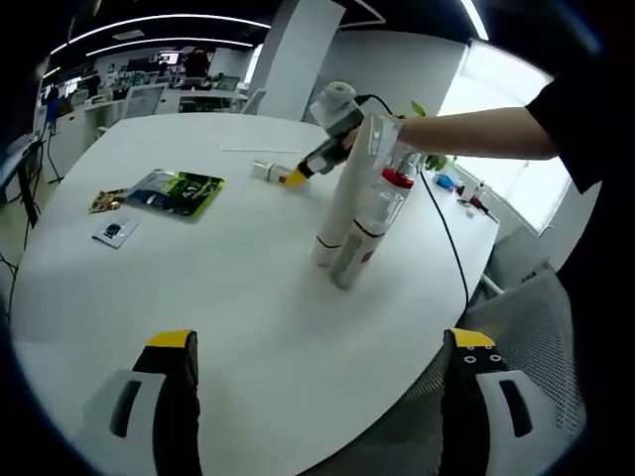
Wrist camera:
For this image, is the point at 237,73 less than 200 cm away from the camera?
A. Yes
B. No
B
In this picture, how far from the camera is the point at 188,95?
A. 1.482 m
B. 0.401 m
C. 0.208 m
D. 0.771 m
A
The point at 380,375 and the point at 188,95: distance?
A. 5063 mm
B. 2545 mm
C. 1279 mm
B
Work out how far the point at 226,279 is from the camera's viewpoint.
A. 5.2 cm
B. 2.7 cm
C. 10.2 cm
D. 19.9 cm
D
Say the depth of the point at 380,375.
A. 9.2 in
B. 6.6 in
B
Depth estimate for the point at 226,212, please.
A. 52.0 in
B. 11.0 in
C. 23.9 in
B
